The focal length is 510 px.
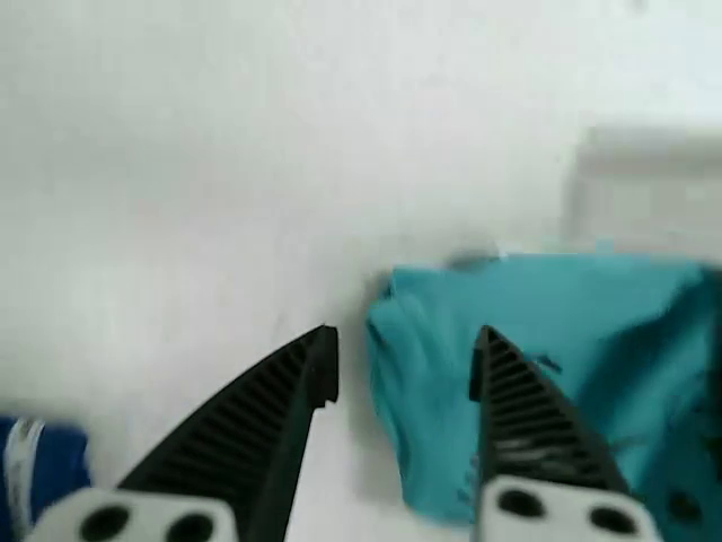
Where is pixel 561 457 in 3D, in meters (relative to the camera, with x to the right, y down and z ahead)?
(0.033, 0.031, 0.086)

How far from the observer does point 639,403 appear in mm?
188

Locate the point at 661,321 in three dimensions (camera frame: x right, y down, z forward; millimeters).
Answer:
(111, 19, 190)

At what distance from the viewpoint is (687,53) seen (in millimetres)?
203

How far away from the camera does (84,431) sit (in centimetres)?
22.3

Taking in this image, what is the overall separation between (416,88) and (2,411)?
22.4 cm

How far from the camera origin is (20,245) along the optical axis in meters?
0.212

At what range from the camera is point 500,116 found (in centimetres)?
20.6

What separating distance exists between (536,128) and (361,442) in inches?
5.99

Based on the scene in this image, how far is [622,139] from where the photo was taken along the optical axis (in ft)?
0.681

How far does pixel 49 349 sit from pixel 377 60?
0.599 ft

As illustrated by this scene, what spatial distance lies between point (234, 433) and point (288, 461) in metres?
0.013

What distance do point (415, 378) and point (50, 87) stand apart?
18.4cm

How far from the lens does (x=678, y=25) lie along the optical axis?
20.2 cm

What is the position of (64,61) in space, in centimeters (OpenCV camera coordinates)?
(-11.7, -8.2, 20.2)

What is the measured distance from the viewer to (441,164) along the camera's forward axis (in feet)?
0.684

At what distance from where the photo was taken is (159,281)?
0.704ft

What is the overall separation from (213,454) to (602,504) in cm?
6.2
